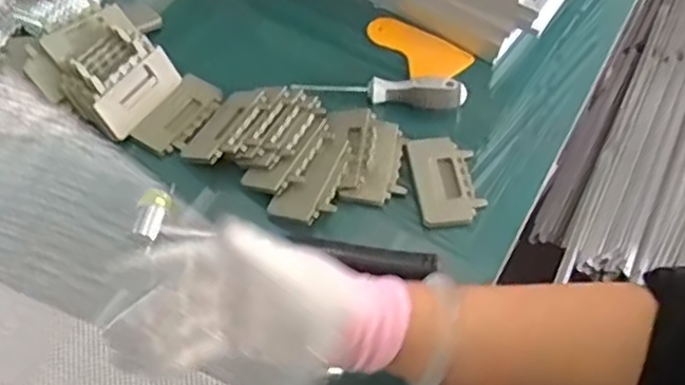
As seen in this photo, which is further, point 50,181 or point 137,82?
point 137,82

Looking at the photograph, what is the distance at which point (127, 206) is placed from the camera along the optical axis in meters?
0.320

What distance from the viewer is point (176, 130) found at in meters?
0.627

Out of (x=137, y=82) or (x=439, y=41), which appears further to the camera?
(x=439, y=41)

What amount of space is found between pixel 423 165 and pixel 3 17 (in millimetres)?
420

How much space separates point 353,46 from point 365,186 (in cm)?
26.5

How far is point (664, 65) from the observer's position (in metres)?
0.891

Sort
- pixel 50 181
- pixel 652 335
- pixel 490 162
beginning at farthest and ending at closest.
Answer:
1. pixel 490 162
2. pixel 652 335
3. pixel 50 181

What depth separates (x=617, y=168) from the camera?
0.944 metres

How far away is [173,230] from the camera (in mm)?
568

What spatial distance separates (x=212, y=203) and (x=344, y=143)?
12.7 centimetres

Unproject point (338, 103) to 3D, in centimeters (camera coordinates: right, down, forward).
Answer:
(-0.4, -8.5, 68.1)

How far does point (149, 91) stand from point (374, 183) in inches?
8.53

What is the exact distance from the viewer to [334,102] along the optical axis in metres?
0.684

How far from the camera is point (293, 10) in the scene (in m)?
0.834

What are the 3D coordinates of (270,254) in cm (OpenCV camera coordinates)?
(-4.1, 3.5, 40.3)

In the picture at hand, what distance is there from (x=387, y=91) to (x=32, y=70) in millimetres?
310

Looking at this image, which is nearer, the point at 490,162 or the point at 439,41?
the point at 439,41

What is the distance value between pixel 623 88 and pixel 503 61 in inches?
12.13

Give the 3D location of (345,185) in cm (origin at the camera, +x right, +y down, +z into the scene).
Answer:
(0.3, -0.6, 59.0)

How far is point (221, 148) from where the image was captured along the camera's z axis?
59.3 centimetres

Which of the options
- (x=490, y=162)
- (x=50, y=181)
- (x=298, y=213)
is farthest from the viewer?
(x=490, y=162)

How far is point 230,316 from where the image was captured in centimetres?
43.6
